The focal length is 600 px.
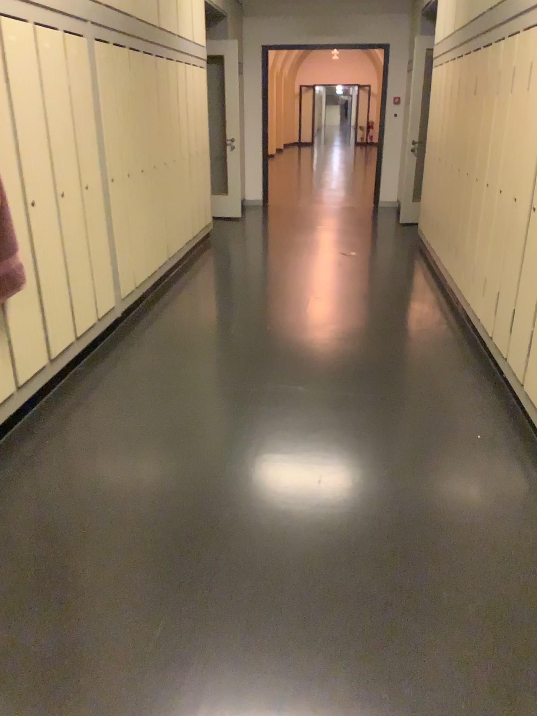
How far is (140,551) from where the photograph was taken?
6.64 ft

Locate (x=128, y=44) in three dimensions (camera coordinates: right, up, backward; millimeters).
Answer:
(-918, 2022, -3955)

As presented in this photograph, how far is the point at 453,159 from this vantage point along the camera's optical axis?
185 inches

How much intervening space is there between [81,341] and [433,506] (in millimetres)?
2152

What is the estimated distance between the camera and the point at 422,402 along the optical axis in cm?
302

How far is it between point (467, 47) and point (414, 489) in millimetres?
3395

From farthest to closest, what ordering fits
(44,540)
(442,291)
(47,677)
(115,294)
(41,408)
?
1. (442,291)
2. (115,294)
3. (41,408)
4. (44,540)
5. (47,677)

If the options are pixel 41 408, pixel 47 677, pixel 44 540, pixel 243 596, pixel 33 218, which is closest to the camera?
pixel 47 677

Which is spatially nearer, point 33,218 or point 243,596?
point 243,596

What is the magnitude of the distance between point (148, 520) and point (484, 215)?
8.65 feet

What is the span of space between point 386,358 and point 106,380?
1.62 metres

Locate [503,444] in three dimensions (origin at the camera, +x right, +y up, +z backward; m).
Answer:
(1.04, -0.42, -2.64)

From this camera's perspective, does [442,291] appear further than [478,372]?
Yes

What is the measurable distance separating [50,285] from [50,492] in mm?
1124

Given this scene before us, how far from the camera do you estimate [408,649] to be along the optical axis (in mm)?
1660

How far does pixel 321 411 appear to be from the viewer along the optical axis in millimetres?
2953

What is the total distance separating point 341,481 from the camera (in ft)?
7.89

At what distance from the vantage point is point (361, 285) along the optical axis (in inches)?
195

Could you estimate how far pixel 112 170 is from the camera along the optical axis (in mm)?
3820

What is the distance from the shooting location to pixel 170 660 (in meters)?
1.62

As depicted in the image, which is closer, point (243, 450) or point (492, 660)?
point (492, 660)

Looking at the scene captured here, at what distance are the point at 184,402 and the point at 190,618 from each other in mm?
1407

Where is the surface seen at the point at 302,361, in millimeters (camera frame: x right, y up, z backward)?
(205, -63, -3531)
